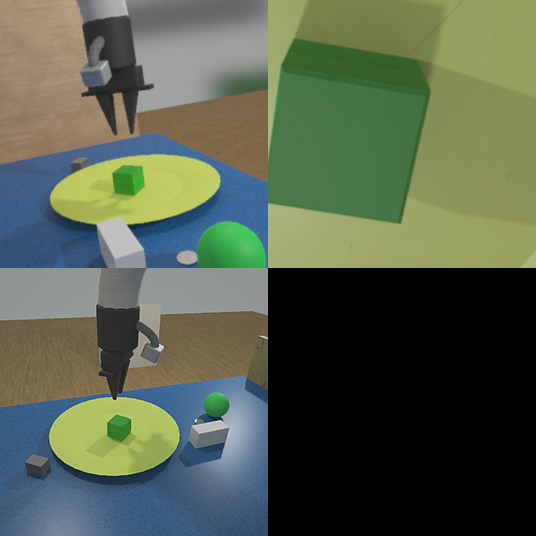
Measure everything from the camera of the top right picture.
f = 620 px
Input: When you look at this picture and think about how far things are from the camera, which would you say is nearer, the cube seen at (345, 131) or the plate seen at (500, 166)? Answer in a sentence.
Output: Pretty sure it's the cube.
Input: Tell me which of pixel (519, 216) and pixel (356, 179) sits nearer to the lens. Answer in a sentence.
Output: Pixel (356, 179) is closer to the camera.
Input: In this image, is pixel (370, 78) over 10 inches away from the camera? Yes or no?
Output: No.
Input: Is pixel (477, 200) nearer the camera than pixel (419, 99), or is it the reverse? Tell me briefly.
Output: Should be pixel (419, 99).
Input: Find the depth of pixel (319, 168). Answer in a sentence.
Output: The depth is 5.9 inches.
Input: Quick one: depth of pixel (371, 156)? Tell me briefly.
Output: 5.9 inches from the camera.
